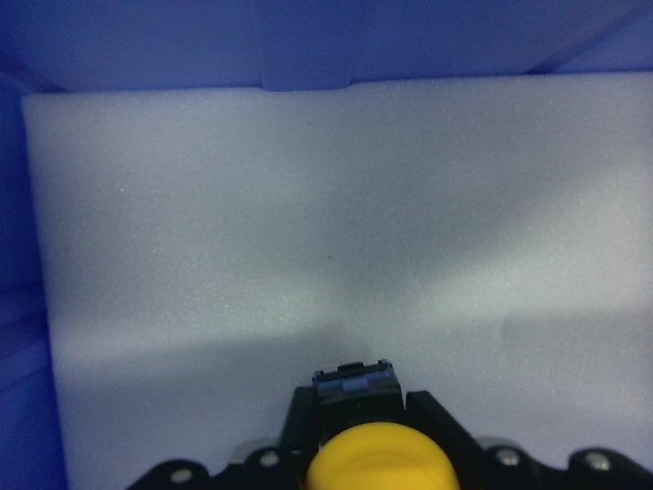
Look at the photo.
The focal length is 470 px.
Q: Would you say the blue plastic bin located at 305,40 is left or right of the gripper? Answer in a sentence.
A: For alignment with the blue plastic bin located at 305,40, the direction of travel is left.
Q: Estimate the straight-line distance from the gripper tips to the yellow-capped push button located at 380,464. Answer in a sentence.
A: Right now, the yellow-capped push button located at 380,464 is 51 millimetres from the gripper tips.
